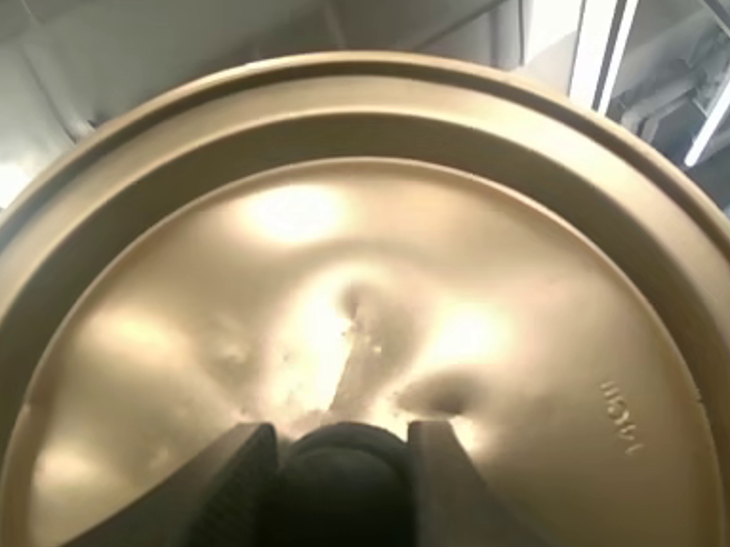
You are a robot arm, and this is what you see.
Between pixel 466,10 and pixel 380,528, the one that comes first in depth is pixel 380,528.
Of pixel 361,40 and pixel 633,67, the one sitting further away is pixel 633,67.
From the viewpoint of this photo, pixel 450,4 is 1.97 m away.
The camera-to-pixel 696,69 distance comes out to 4.20 m.
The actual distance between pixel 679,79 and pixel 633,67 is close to 0.50 m.
